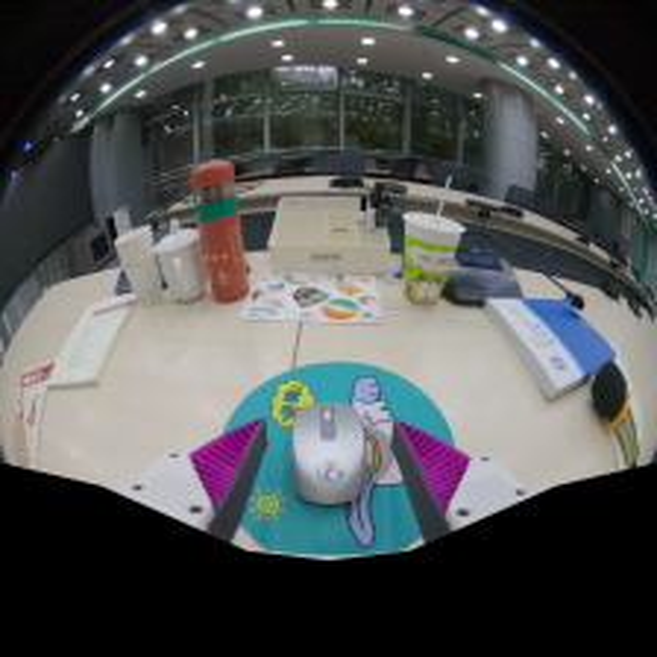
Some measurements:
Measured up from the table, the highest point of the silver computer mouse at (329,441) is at 50 mm.
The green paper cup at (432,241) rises 134 mm from the table.
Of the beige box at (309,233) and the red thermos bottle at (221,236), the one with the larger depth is the beige box.
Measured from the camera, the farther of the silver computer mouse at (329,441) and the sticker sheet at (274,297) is the sticker sheet.
